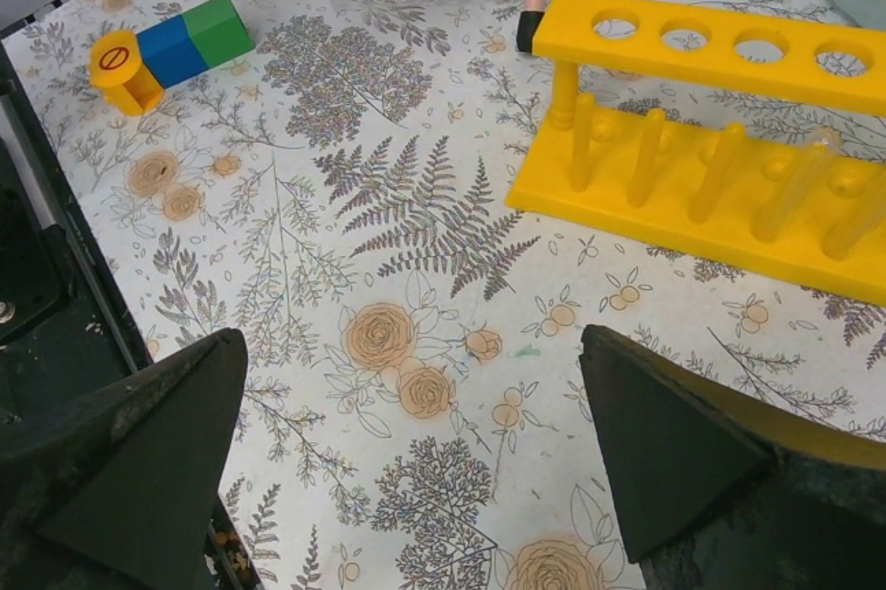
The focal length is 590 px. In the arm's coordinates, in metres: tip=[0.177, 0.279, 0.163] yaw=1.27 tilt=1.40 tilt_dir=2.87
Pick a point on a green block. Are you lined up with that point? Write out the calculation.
Green block: pixel (218, 32)
Spot straight below the gripper: (479, 468)
Gap right in the picture ≈ -0.172 m
Gap up in the picture ≈ 0.311 m
Picture right, in the arm's axes = (cos(yaw), sin(yaw)) = (cos(1.27), sin(1.27)) = (0.296, 0.955)
Picture up, in the arm's axes = (-sin(yaw), cos(yaw)) = (-0.955, 0.296)
Move = gap right × picture right + gap up × picture up = -0.172 × (0.296, 0.955) + 0.311 × (-0.955, 0.296) = (-0.348, -0.072) m
Target = tip + move = (0.177, 0.279) + (-0.348, -0.072) = (-0.171, 0.207) m
Distance to move = √((-0.348)² + (-0.072)²) = 0.355 m
Lined up (within 0.02 m)? 0.355 ≥ 0.02, so no
